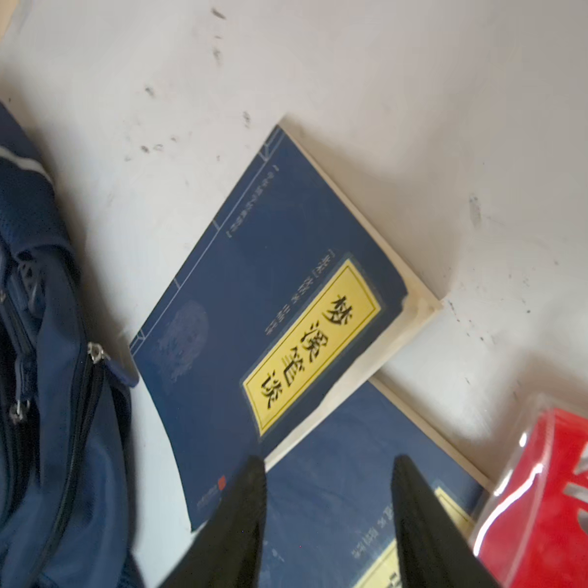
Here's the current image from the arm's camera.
In the tool frame, the yellow label at (342, 309) is offset from the fingertips by 1 centimetre to the right, 0 centimetres up and 8 centimetres forward.
